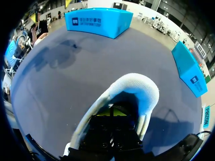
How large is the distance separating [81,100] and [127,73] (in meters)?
0.148

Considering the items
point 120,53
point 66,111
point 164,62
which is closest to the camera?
point 66,111

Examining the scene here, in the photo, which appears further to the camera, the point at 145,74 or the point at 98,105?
the point at 145,74

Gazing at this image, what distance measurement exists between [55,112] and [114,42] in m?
0.331

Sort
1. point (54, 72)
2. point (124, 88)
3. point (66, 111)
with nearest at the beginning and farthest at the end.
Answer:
1. point (124, 88)
2. point (66, 111)
3. point (54, 72)

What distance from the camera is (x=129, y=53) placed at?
25.1 centimetres

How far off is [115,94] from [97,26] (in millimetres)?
343

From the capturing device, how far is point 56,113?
12.3 centimetres

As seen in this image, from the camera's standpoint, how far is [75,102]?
0.481 ft

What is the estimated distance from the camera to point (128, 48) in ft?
0.876

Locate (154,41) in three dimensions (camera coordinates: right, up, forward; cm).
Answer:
(30.5, 29.5, 38.2)

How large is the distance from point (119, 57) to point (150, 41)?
12.99 inches

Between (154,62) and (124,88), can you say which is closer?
(124,88)

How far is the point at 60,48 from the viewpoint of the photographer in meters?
0.225

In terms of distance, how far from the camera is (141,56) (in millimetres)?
257

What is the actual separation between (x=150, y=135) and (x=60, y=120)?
0.232 meters

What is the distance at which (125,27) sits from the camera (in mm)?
346

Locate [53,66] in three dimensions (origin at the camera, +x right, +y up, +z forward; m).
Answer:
(-0.210, 0.058, 0.180)

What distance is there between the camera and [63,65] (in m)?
0.188

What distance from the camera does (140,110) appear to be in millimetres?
70

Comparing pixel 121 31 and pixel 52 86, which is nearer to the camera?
pixel 52 86

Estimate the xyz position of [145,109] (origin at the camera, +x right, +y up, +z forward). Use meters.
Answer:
(0.033, -0.028, 0.062)

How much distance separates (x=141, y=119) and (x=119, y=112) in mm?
30
